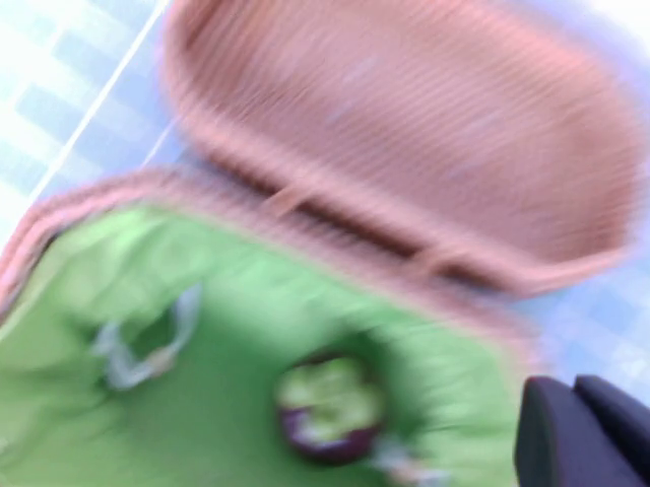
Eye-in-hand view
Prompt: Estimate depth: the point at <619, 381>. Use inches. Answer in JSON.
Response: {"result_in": 16.1}

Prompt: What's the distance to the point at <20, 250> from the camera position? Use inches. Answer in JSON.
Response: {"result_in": 11.7}

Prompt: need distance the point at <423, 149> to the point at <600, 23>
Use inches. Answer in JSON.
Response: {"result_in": 5.9}

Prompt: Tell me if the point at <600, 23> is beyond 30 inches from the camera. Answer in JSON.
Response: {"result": false}

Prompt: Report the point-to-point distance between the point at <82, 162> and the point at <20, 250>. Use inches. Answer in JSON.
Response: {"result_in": 5.5}

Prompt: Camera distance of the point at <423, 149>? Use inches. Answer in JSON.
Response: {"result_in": 16.7}

